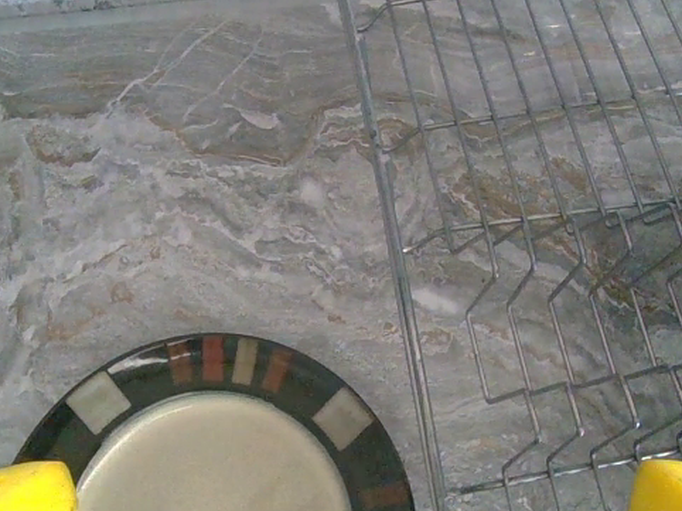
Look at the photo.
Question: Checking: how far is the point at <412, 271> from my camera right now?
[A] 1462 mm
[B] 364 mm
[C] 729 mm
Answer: B

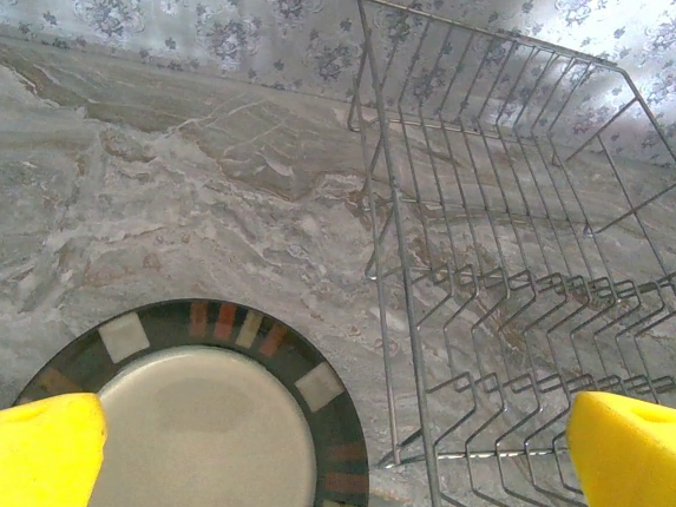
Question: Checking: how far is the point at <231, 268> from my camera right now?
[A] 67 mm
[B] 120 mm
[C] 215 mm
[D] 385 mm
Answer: D

